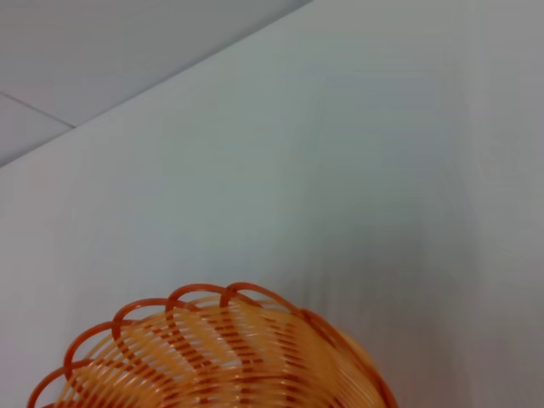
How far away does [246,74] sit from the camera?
39.1 centimetres

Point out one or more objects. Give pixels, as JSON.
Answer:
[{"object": "basket", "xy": [213, 357]}]

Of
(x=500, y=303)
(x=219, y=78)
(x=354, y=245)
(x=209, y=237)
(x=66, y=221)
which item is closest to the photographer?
(x=500, y=303)

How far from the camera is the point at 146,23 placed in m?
0.391

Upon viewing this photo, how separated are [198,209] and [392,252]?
162 millimetres

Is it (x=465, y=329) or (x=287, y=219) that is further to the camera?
(x=287, y=219)

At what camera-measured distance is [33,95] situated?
0.489 meters

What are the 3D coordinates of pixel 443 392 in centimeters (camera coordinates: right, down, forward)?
(7.2, 8.2, 22.7)

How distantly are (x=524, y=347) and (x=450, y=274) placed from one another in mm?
44

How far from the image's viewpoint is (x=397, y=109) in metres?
0.291

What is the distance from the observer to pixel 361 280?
271 mm

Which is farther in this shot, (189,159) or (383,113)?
(189,159)

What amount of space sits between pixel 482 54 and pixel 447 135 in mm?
46

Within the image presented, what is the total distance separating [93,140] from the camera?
1.687 ft

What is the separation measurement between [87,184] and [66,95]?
0.085 m

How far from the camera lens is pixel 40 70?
1.477ft

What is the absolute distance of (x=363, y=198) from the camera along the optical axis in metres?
0.287

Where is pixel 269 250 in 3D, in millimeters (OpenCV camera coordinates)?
(-5, 28, 318)
